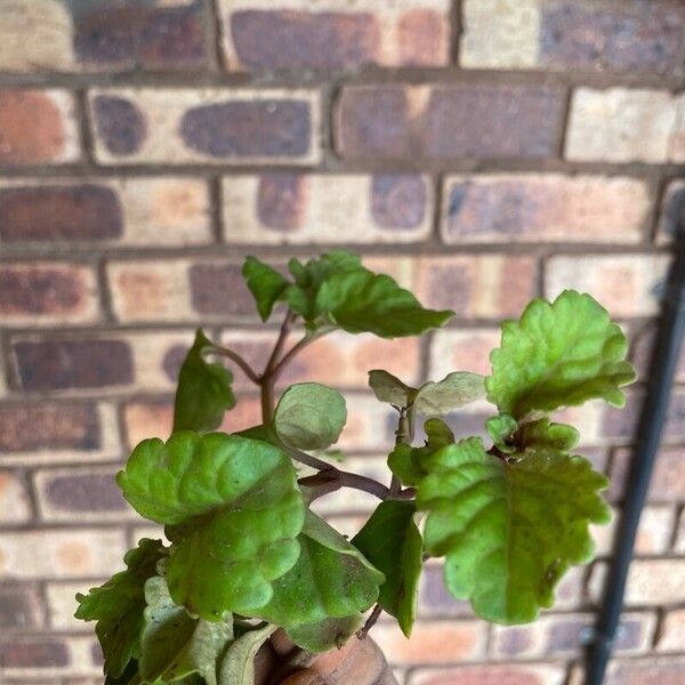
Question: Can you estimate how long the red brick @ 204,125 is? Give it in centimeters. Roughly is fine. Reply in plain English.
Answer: The maximum extent of the red brick @ 204,125 is roughly 22 cm.

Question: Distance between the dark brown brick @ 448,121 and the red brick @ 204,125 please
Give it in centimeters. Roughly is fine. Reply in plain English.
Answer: The direct distance between the dark brown brick @ 448,121 and the red brick @ 204,125 works out to 24 cm.

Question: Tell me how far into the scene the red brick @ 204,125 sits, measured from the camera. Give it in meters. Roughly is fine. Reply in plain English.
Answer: Along the camera's viewing axis, the red brick @ 204,125 is 1.20 m out.

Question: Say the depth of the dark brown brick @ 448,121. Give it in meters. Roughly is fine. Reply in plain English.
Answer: From the lens, the dark brown brick @ 448,121 is about 1.21 m away.

